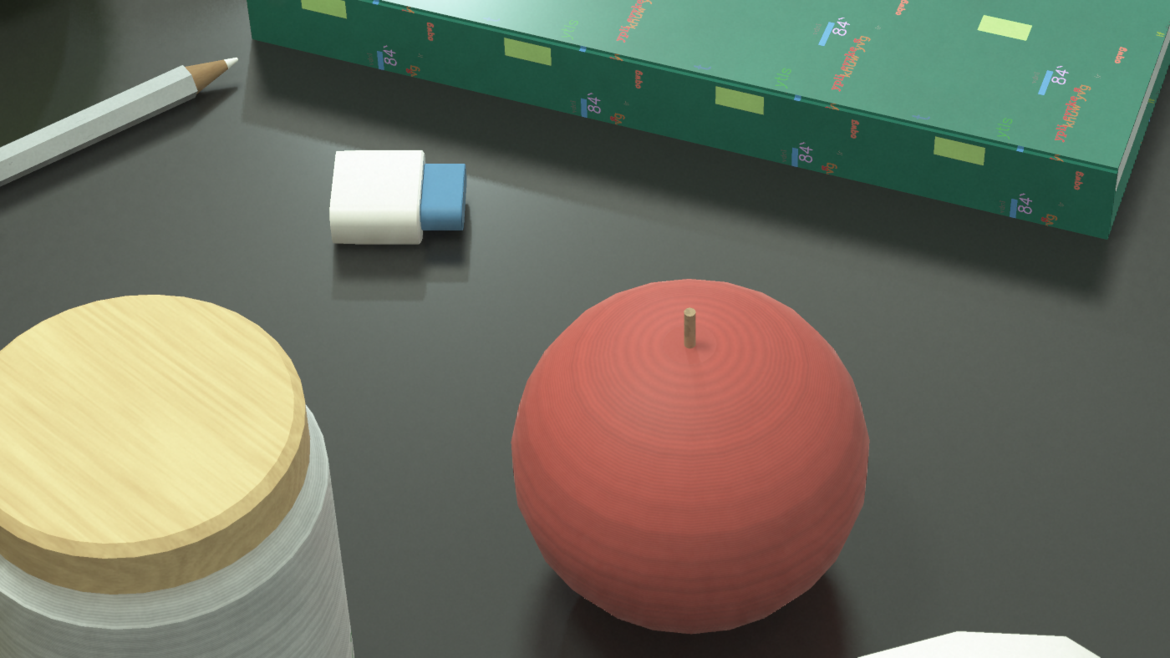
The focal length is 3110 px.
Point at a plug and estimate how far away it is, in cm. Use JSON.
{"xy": [394, 197], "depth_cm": 79.0}
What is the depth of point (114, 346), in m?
0.619
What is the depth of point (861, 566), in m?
0.722
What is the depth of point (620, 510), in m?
0.663
